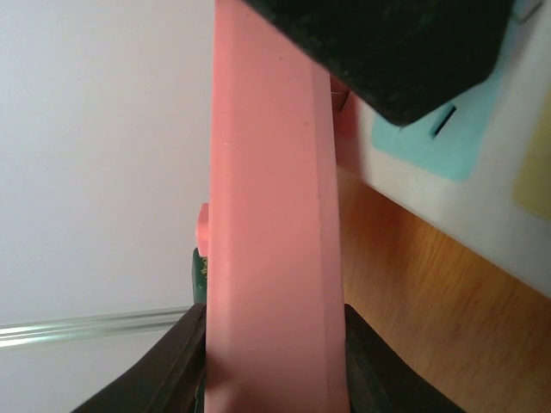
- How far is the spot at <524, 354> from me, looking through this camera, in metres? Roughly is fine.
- roughly 0.08 metres
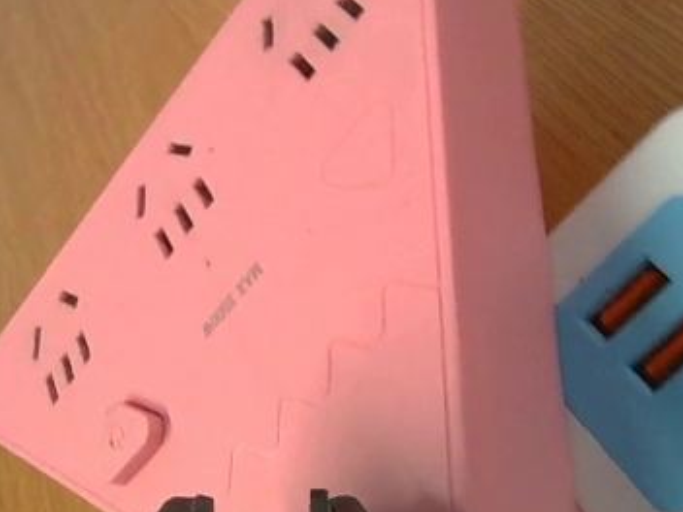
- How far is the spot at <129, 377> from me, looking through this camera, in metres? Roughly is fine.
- roughly 0.14 metres
